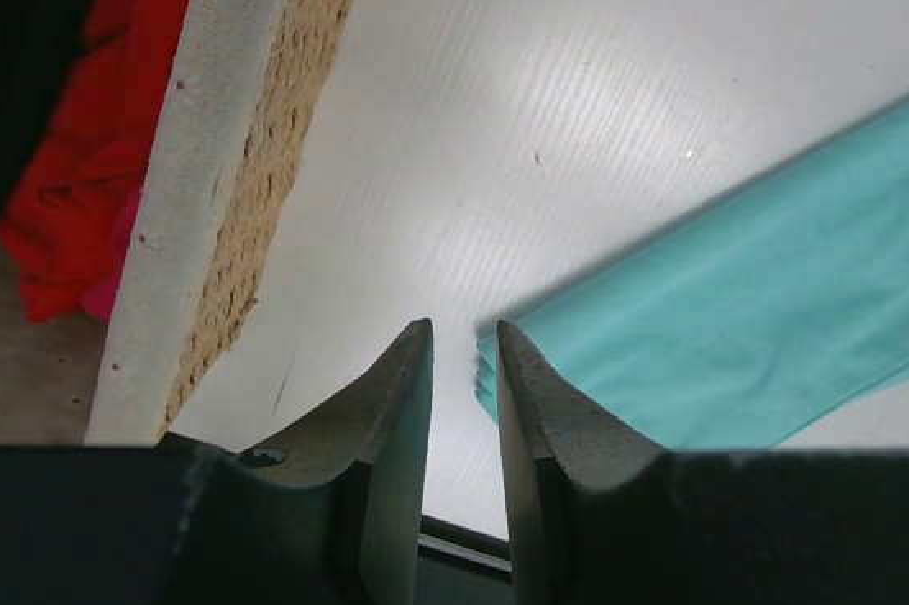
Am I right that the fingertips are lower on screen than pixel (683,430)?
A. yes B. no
B
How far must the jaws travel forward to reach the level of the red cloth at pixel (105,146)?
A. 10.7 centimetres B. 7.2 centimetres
A
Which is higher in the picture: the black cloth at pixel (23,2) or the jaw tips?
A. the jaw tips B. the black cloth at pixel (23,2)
B
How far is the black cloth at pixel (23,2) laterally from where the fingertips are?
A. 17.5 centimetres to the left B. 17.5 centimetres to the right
A
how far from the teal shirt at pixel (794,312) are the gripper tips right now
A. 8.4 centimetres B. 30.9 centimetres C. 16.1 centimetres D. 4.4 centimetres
B
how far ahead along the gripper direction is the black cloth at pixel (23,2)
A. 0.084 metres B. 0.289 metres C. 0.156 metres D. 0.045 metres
C
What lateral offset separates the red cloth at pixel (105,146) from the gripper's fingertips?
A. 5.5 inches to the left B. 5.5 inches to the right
A
